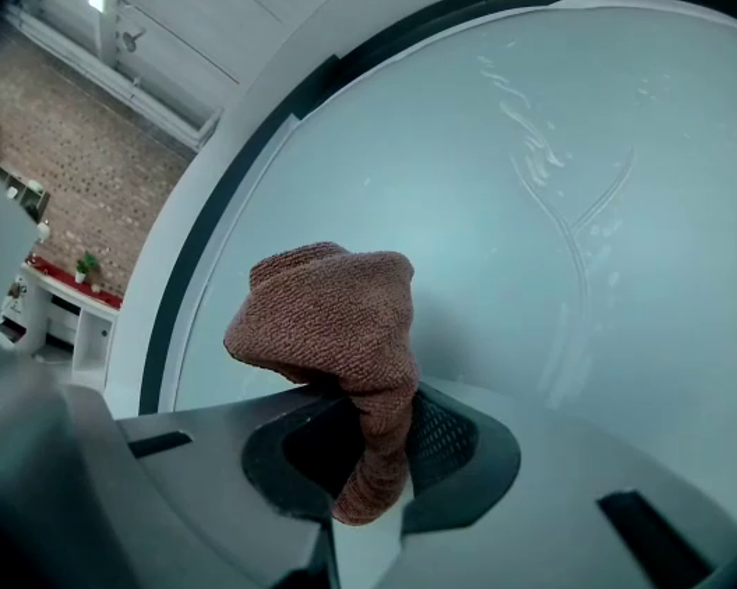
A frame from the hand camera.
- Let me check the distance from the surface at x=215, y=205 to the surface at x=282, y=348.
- 749 mm
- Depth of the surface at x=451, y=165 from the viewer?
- 141 mm
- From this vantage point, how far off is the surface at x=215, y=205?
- 571 mm
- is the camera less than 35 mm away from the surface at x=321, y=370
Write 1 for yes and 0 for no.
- 0
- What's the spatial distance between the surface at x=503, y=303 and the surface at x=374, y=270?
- 68 mm
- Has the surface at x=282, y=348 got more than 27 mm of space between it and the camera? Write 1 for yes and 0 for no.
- 1
